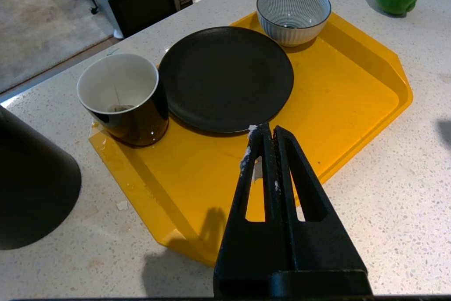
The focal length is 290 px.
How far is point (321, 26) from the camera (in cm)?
43.8
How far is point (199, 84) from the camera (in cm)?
42.8
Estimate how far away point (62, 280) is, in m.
0.313
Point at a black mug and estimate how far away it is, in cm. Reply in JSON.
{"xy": [120, 91], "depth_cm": 37.2}
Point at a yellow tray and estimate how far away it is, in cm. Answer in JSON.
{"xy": [175, 176], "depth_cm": 37.0}
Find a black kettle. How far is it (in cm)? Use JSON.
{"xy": [21, 172], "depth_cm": 27.8}
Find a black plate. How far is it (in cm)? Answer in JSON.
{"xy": [226, 73], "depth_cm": 44.2}
